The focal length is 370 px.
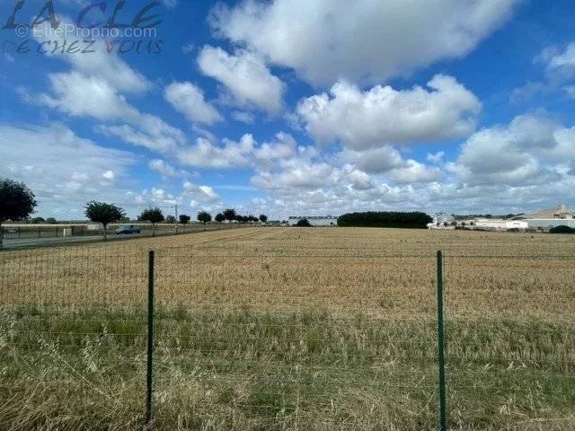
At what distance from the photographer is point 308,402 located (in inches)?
184

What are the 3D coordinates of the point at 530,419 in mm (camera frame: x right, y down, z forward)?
(2774, 2333, 4219)

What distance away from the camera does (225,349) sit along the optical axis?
6926 mm

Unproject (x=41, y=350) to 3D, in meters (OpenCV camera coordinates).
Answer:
(-3.95, 2.18, 5.95)

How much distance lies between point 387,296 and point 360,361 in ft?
21.7

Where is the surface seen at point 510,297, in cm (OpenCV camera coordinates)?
(777, 286, 1286)

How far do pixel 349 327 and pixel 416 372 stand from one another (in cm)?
273

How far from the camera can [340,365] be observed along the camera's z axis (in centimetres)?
621

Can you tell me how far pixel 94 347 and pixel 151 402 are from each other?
112 inches

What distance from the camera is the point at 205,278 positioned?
16.5 m

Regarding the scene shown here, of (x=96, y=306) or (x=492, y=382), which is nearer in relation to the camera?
(x=492, y=382)

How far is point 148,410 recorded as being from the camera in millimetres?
4418

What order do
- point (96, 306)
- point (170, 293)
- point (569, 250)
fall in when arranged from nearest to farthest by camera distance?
point (96, 306) < point (170, 293) < point (569, 250)

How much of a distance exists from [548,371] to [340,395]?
379 centimetres

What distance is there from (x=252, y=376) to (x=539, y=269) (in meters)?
21.3

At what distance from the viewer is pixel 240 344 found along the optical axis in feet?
23.3

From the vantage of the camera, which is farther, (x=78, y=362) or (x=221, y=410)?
(x=78, y=362)

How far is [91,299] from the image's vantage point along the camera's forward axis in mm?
11539

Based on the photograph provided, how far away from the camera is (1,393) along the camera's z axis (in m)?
4.44

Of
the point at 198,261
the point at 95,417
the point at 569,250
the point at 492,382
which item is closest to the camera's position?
the point at 95,417

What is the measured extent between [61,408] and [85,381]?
485 millimetres

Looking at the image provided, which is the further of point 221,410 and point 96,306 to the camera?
point 96,306

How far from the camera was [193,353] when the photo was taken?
660cm
